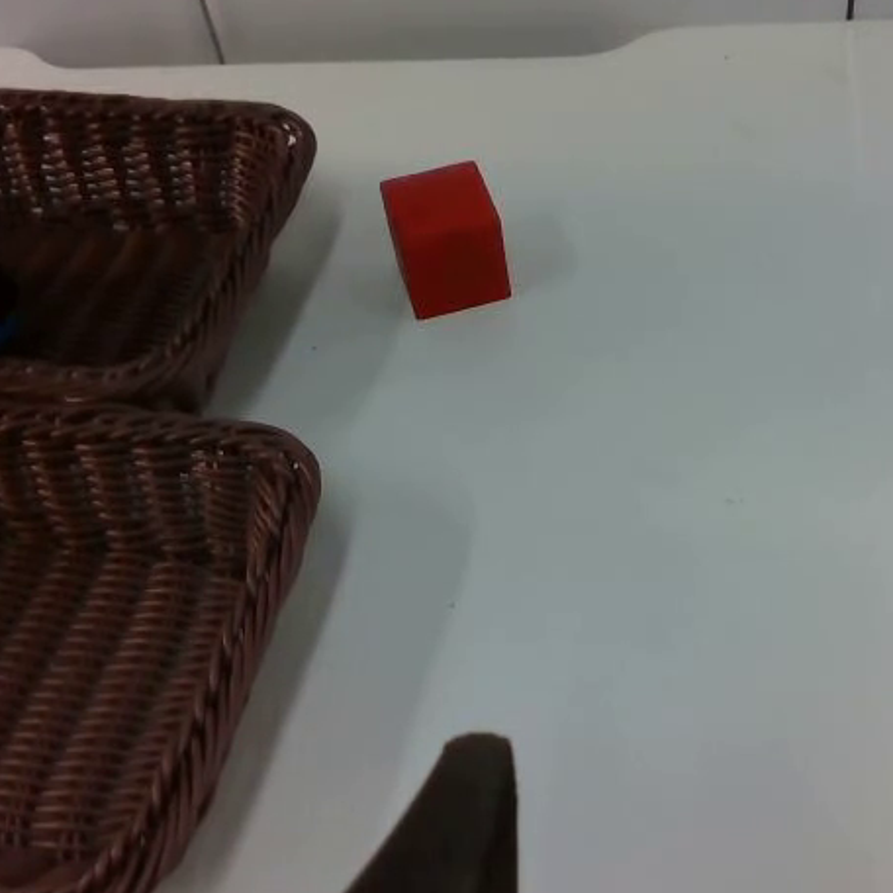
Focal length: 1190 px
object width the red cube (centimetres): 5.1
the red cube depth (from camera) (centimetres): 55.2
